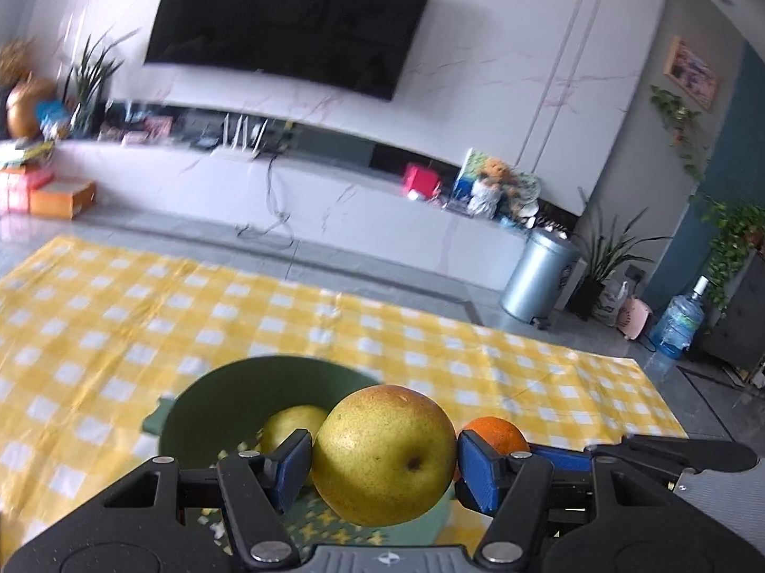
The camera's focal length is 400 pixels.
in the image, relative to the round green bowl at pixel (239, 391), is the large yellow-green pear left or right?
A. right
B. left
A. right

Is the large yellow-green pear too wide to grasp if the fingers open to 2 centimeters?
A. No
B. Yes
B. Yes

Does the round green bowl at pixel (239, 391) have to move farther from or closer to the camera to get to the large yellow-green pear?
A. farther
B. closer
B. closer

